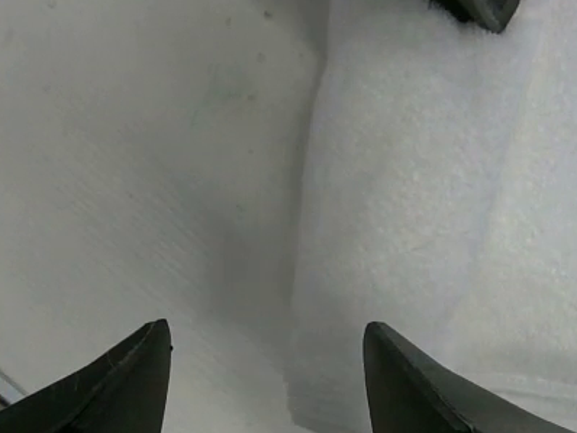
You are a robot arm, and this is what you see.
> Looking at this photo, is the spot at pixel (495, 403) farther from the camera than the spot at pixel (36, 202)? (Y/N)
N
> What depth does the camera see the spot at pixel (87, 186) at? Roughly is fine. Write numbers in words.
twenty-three centimetres
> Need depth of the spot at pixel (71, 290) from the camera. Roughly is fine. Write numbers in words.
twenty-four centimetres
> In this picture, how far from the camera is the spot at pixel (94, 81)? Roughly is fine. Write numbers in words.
twenty-three centimetres
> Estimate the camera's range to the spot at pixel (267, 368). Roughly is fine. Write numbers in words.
twenty-four centimetres
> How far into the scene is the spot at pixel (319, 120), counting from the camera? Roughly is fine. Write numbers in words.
twenty-three centimetres
